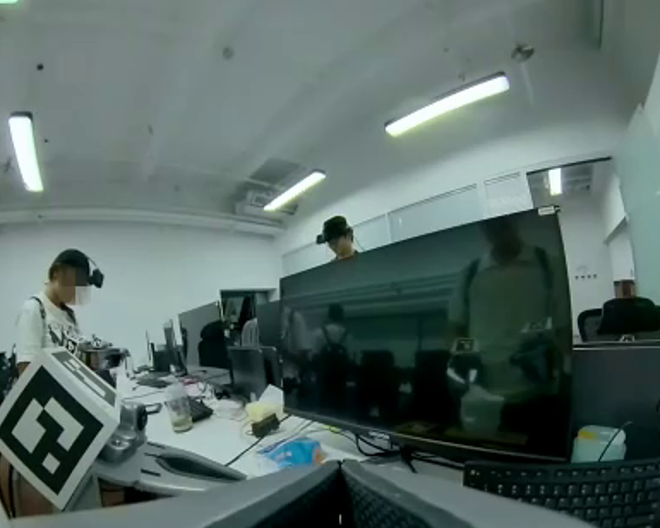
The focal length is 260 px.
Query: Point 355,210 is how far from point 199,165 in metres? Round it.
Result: around 2.3 m
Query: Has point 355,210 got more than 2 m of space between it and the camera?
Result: yes
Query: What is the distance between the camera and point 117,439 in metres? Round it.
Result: around 0.1 m
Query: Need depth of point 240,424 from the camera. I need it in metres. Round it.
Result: around 0.8 m
